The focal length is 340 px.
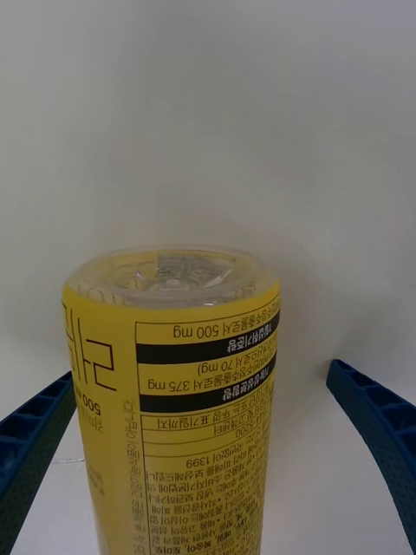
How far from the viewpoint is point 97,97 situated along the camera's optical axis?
12.2cm

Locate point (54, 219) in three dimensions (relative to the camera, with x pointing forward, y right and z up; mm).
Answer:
(139, -62, 25)

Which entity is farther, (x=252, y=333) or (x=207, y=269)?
(x=207, y=269)

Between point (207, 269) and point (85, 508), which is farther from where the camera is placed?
point (85, 508)

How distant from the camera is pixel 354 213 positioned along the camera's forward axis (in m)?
0.12

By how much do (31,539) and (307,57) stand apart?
288mm

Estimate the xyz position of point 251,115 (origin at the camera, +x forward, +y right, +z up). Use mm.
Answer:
(114, 16, 55)

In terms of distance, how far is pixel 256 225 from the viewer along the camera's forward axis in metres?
0.12

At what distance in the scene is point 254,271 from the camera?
12.8 centimetres

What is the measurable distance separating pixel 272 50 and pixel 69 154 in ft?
0.27

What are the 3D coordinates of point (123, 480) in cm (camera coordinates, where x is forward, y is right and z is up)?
(9.0, -2.2, -5.4)

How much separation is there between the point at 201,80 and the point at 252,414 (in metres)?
0.11

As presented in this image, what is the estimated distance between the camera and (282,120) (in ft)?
0.37

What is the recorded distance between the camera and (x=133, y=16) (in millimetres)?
111

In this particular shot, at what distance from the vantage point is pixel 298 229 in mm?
122

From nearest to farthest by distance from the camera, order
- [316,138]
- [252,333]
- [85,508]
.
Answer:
[252,333] < [316,138] < [85,508]

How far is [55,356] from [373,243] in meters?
0.14

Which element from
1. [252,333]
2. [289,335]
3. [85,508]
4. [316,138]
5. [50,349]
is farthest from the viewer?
[85,508]

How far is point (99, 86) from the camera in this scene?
12.0 centimetres

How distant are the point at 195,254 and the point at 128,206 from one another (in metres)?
0.03

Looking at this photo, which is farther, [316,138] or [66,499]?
[66,499]

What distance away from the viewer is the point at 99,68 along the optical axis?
118mm

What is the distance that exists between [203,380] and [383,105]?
100 mm
